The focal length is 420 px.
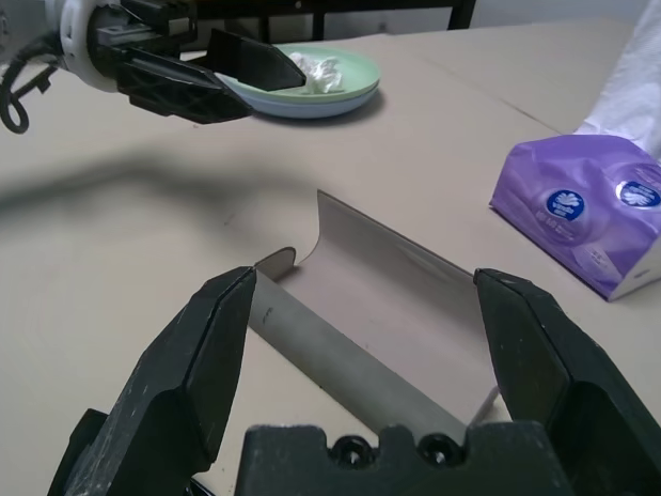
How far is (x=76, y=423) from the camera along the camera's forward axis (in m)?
0.195

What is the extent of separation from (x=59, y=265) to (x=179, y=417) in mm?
245

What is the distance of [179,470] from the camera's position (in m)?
0.079

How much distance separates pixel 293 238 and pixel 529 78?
0.512 m

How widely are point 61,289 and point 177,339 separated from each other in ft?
0.714

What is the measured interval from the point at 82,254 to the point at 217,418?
0.240m

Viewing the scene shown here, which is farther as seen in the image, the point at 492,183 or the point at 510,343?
the point at 492,183

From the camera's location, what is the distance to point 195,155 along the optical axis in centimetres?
38.9

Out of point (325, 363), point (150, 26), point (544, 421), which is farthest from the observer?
point (150, 26)

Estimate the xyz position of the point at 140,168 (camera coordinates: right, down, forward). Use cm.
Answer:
(-16.8, -7.0, 36.5)

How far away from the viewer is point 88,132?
406mm

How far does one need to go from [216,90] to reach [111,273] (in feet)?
0.448

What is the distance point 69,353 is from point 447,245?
0.257 meters

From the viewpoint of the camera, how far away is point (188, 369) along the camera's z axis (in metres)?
0.079

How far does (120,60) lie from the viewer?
0.241 meters

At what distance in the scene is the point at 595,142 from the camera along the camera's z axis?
0.975 feet

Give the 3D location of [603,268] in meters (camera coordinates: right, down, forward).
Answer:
(0.183, 0.014, 0.282)

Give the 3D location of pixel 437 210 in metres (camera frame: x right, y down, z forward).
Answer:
(0.089, -0.032, 0.354)

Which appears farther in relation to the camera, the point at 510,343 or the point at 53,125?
the point at 53,125

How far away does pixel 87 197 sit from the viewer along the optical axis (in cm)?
32.8

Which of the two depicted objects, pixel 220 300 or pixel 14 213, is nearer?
pixel 220 300

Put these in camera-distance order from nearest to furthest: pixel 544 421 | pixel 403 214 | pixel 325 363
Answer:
pixel 544 421, pixel 325 363, pixel 403 214

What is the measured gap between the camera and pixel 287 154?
404 mm
